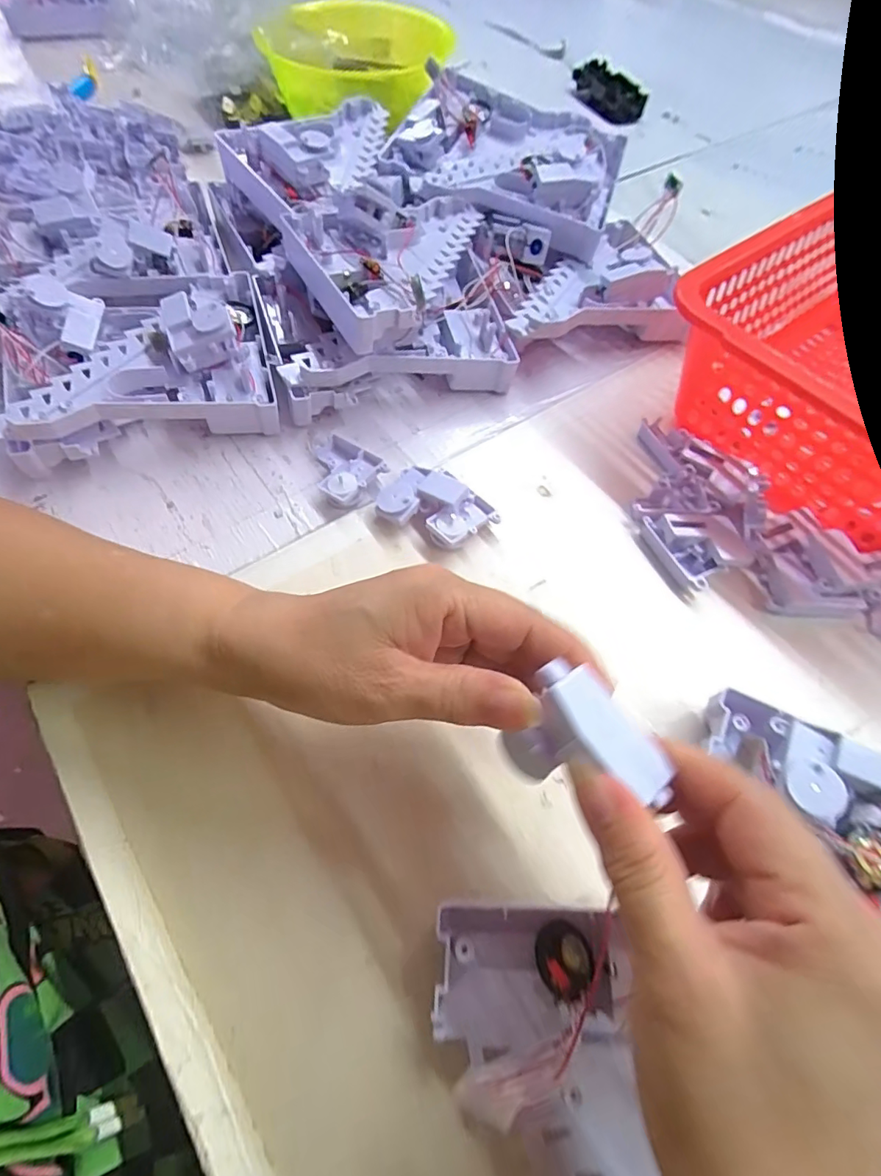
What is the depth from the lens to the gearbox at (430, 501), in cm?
31.2
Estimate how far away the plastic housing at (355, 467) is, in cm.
33.0
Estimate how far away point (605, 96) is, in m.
0.60
